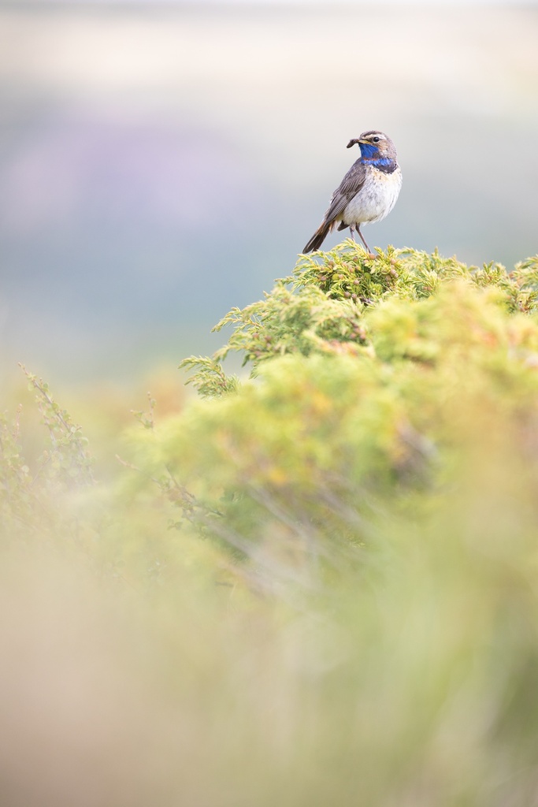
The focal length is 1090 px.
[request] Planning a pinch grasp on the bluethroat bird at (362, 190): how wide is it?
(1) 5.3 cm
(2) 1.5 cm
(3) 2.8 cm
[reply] (1) 5.3 cm
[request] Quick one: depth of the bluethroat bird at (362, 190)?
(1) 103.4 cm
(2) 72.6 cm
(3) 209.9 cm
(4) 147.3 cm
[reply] (1) 103.4 cm
